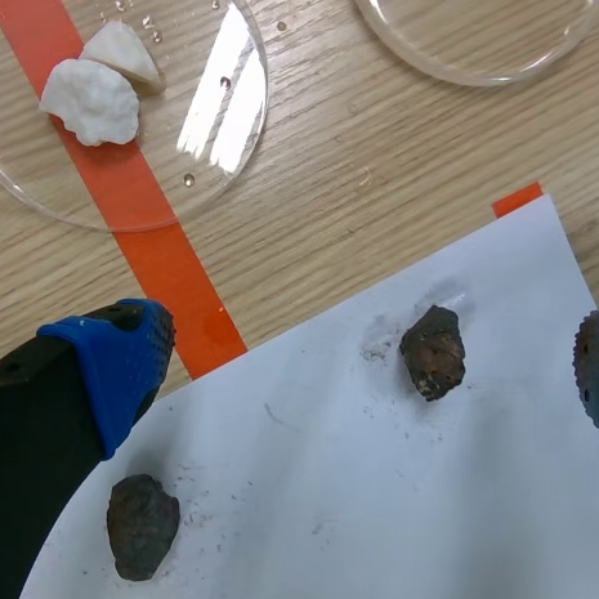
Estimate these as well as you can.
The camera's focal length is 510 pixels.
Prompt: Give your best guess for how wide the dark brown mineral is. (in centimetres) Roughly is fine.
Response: 2cm

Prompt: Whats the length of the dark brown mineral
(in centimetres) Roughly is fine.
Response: 3cm

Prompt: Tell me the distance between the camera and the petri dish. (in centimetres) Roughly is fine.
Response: 16cm

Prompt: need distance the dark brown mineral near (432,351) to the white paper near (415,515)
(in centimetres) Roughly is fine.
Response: 6cm

